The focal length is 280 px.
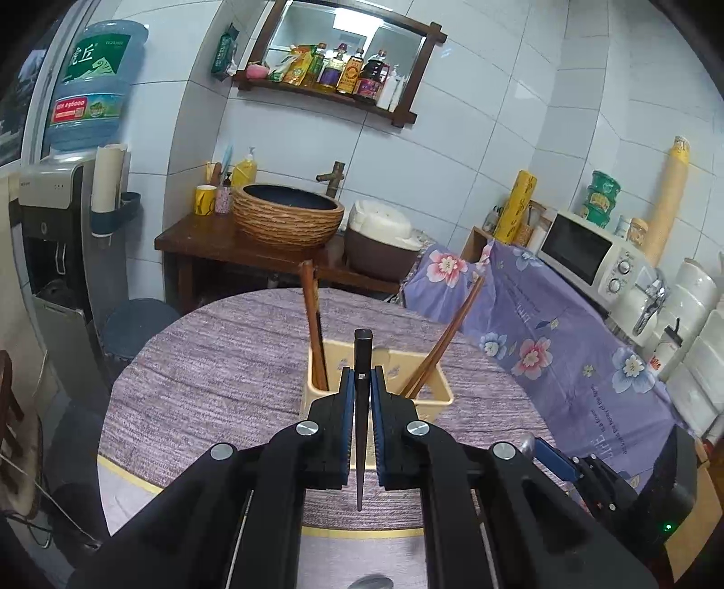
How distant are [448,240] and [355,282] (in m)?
0.731

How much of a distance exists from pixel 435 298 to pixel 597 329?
21.62 inches

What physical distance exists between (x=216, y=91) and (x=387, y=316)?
3.255ft

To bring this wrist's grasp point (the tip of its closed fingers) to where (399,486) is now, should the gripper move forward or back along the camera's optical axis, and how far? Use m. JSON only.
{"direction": "back", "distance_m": 0.065}

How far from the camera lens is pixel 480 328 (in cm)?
100.3

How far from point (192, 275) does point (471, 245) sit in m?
1.260

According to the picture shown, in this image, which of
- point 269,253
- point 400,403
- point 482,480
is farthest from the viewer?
point 269,253

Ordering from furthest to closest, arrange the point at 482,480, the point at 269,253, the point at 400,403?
the point at 269,253, the point at 400,403, the point at 482,480

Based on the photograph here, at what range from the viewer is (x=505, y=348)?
3.086ft

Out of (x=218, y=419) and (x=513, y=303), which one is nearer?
(x=218, y=419)

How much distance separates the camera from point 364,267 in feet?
2.692

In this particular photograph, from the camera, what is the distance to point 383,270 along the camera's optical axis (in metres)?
0.824

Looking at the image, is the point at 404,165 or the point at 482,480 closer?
the point at 482,480

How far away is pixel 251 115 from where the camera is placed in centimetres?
87.4

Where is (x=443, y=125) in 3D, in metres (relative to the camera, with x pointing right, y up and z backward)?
(0.362, 0.798, -1.016)

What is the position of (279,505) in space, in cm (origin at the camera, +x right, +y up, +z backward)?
(-1.8, -4.5, -4.8)

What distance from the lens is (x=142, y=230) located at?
26.43 inches

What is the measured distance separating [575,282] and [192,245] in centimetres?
128.5

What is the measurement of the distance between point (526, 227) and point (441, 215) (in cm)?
41.7

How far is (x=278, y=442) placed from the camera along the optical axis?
2.73 inches

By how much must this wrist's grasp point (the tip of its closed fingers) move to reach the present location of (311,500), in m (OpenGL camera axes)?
(-0.059, -0.191, -0.126)

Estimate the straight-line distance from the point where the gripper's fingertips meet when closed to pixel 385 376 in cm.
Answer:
18.8

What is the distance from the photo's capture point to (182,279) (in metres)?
0.750

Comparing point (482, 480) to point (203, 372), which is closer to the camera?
point (482, 480)

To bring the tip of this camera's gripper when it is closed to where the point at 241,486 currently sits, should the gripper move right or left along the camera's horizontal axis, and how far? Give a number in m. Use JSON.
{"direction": "left", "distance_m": 0.033}

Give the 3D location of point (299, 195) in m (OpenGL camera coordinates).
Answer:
(-0.248, 0.431, -1.019)

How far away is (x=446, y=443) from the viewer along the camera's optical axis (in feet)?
0.231
